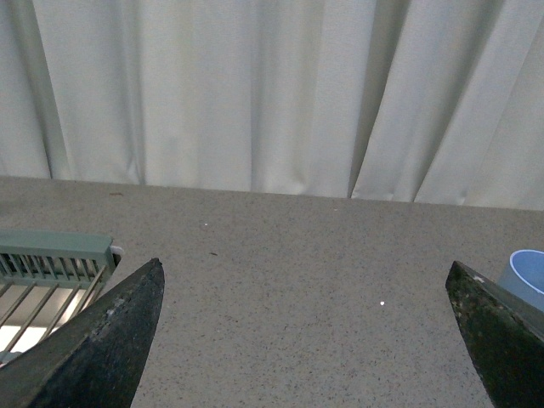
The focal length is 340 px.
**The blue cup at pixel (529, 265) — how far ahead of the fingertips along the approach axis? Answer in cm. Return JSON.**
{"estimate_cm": 24.0}

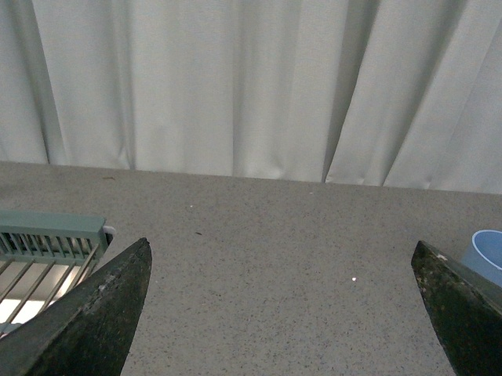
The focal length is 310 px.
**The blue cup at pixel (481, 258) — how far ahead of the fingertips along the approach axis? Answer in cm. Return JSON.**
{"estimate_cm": 19.2}

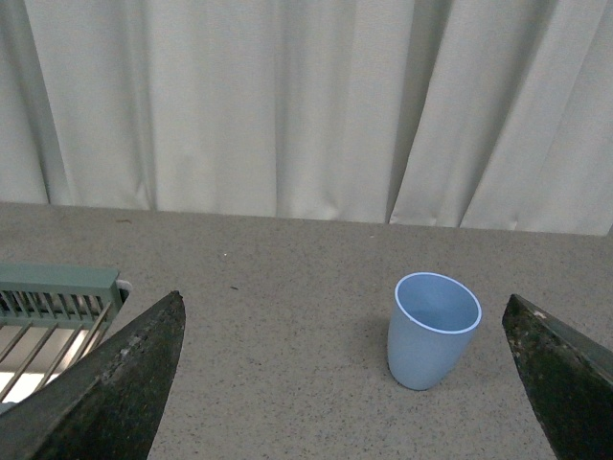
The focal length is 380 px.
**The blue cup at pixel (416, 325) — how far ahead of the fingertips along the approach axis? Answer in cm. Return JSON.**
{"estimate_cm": 16.9}

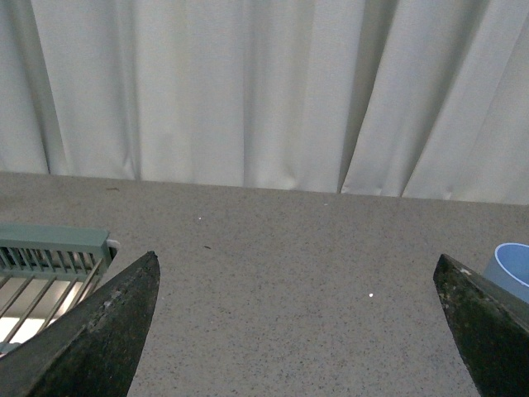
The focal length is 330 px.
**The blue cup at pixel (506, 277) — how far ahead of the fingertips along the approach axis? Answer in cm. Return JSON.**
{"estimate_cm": 18.8}

